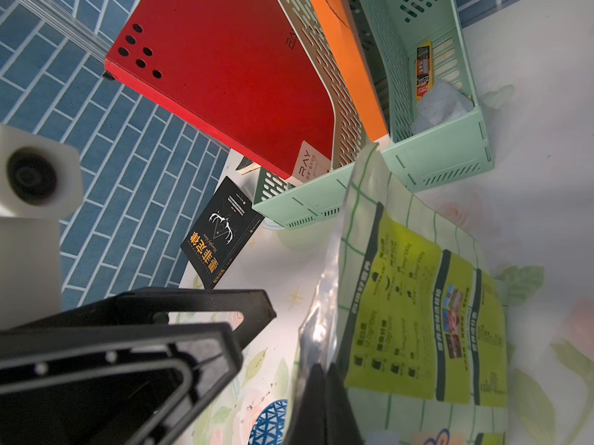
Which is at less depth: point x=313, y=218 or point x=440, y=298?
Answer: point x=440, y=298
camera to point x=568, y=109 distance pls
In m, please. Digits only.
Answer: 0.24
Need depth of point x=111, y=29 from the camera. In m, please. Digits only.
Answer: 0.67
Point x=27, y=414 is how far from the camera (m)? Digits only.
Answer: 0.08
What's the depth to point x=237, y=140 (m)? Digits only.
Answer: 0.33
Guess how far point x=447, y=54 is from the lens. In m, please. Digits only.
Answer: 0.37
